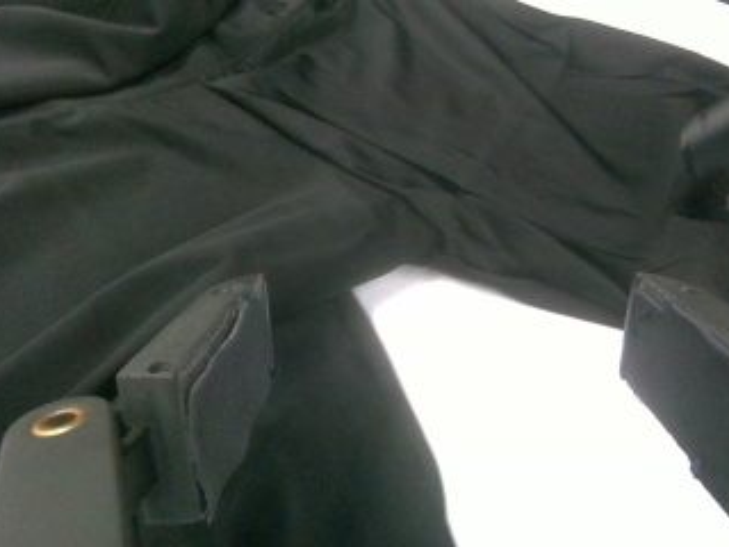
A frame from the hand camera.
> Q: distance between point <99, 117> and point <326, 167>, in centimeters?
Point <99, 117> and point <326, 167> are 9.8 cm apart.
> Of point <634, 502> and point <153, 69>, which one is farther from the camera?
Out of point <153, 69> and point <634, 502>, the one further from the camera is point <153, 69>.
> distance camera point <607, 306>
I need it in centimeters.
Measured from the camera, point <607, 306> is 18.5 cm away.
> What is the Euclidean distance between point <607, 306> and point <69, 203>, in centimeters?
Taking depth into account, point <607, 306> and point <69, 203> are 20.7 cm apart.
